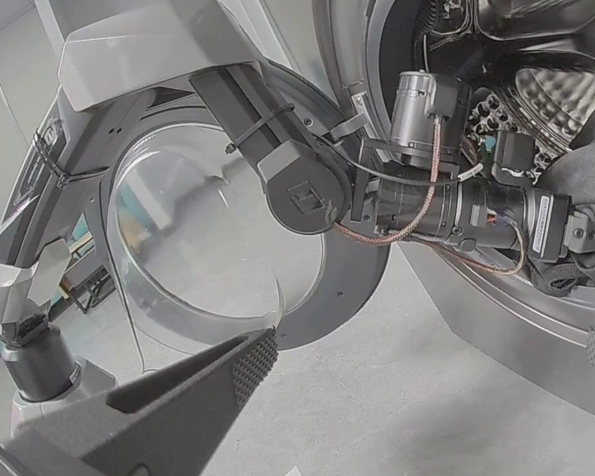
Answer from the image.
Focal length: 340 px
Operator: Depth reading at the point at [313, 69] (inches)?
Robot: ~15.3 inches.
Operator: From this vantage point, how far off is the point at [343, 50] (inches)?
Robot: ~12.3 inches.
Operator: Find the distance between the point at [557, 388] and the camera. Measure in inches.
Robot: ~15.7 inches.
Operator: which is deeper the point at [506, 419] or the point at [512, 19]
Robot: The point at [506, 419].
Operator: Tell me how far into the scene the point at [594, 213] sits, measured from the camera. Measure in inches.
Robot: ~6.6 inches.
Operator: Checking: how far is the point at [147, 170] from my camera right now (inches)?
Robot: ~17.2 inches.
